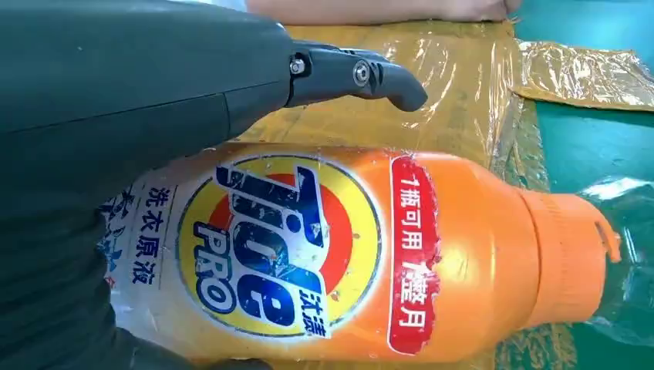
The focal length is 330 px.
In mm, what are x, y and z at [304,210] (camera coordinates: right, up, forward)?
(-8, -7, 93)

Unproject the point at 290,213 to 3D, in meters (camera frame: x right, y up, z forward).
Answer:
(-0.012, -0.008, 0.092)

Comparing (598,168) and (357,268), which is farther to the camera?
(598,168)

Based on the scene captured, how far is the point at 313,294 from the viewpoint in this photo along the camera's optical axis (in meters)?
0.090

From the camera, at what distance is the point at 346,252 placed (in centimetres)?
9.0

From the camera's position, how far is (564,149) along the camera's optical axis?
0.637 feet

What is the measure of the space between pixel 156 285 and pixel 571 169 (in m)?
0.208

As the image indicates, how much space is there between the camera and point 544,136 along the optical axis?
203mm

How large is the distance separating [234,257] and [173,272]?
0.062ft

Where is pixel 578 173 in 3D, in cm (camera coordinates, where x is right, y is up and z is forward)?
(13.5, 0.7, 18.0)

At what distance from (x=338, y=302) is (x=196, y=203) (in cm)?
4.9

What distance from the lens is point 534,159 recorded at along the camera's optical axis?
0.190 metres

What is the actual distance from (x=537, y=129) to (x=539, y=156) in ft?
0.086

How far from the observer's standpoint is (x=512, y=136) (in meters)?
0.204

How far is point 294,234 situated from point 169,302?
4.2 cm

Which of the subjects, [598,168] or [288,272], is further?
[598,168]

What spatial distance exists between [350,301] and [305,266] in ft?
0.051

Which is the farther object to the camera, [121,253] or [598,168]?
[598,168]

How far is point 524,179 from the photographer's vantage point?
0.180 m

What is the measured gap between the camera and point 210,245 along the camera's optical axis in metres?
0.093

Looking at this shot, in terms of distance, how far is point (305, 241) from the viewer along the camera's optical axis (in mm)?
91
